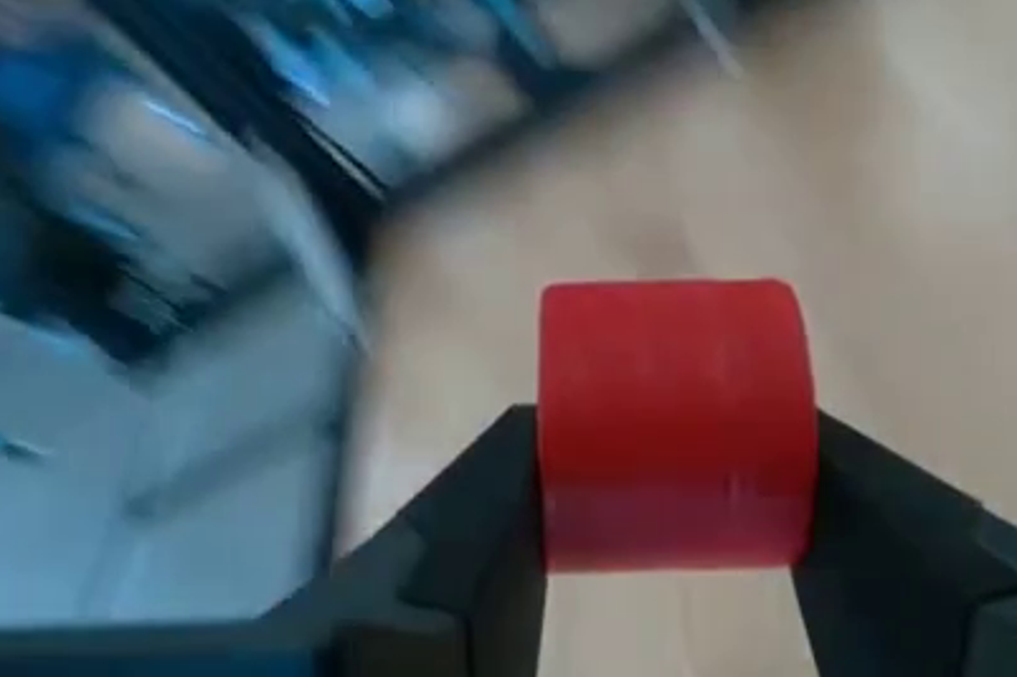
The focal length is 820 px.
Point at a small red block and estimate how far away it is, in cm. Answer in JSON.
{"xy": [678, 429], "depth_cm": 8.5}
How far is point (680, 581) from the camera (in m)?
0.323
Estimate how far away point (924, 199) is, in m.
0.378
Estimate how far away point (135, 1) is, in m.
0.510
